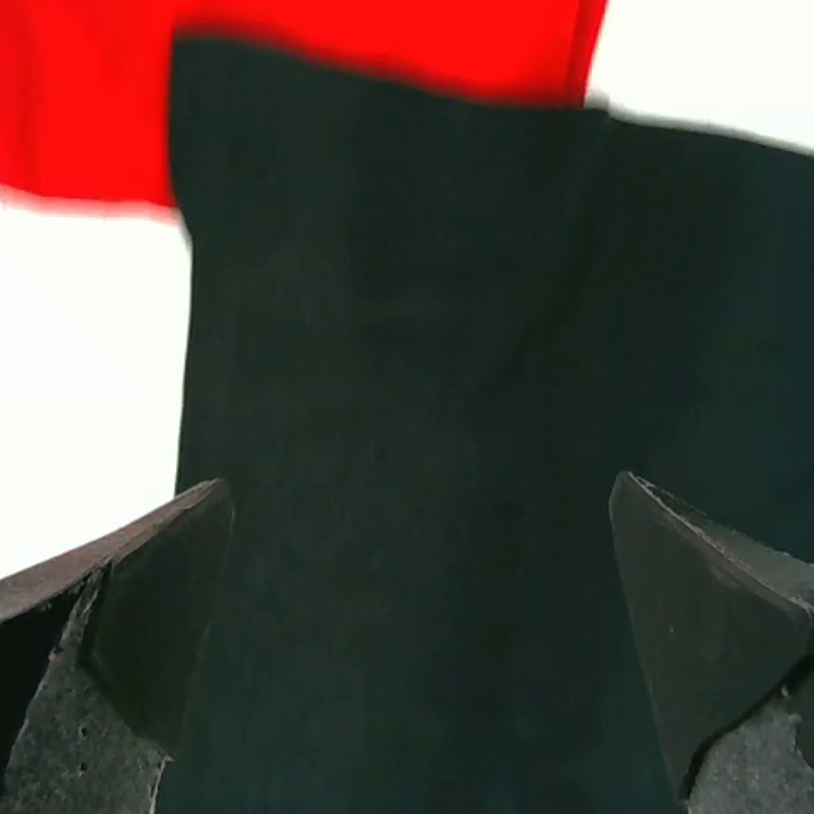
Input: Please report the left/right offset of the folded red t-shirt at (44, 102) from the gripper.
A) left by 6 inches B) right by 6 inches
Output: A) left by 6 inches
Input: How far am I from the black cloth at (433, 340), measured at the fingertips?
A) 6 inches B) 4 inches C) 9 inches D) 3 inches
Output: A) 6 inches
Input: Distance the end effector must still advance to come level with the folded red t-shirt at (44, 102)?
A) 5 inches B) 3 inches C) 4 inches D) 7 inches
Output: D) 7 inches
